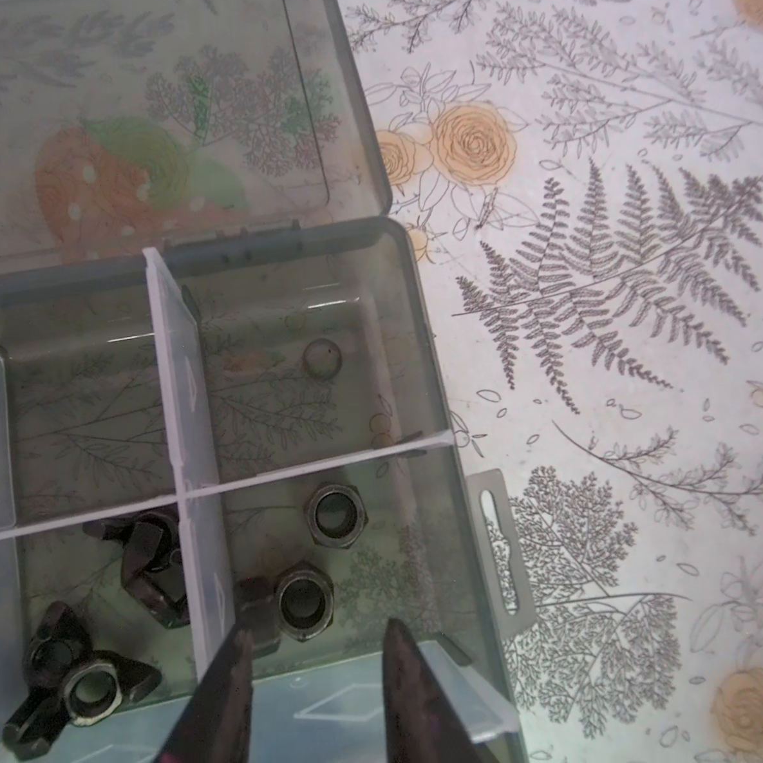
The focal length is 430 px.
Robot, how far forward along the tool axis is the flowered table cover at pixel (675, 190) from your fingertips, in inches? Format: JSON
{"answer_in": 6.0}

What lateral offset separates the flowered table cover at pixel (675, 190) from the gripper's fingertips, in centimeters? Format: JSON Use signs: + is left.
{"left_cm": -16.5}

